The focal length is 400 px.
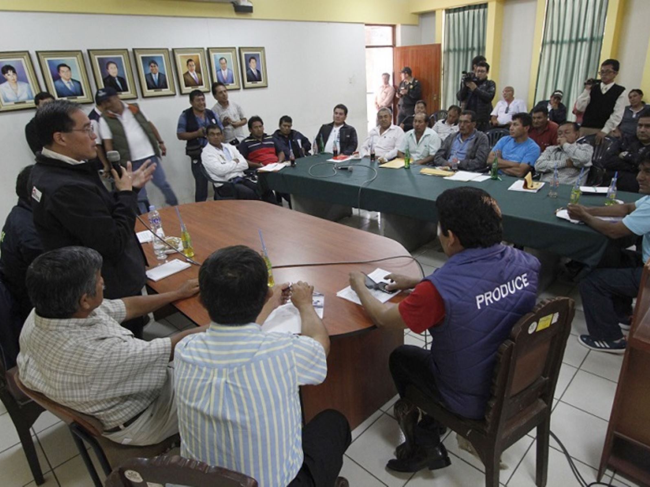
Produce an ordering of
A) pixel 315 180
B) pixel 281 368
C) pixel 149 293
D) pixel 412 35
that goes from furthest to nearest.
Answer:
pixel 412 35
pixel 315 180
pixel 149 293
pixel 281 368

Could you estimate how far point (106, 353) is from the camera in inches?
47.9

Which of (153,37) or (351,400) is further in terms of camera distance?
(153,37)

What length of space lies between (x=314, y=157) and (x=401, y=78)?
4.21 metres

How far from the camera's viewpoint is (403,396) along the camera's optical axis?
1.64m

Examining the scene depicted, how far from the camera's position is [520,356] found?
121 centimetres

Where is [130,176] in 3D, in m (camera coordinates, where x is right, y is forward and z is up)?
(-0.88, 1.85, 0.31)

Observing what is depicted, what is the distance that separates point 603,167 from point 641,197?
1.59 meters

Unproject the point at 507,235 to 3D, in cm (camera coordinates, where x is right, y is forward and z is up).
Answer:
(122, 267, 5)

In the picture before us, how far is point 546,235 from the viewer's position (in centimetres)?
248

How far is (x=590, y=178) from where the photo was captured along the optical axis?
153 inches

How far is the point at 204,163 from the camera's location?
4.37 metres

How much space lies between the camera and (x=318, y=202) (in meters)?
4.61

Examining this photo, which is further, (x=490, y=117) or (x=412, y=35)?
(x=412, y=35)

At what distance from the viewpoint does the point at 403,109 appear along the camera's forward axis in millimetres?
7633

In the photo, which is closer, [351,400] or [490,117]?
[351,400]

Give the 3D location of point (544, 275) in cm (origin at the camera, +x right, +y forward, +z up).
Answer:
(166, 301, -24)

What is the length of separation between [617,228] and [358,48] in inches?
236

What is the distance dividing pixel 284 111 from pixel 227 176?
7.65 feet

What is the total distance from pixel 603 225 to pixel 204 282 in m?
2.22

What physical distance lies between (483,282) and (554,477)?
101 centimetres

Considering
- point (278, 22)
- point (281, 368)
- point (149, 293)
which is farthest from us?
point (278, 22)

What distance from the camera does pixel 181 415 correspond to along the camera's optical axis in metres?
1.02
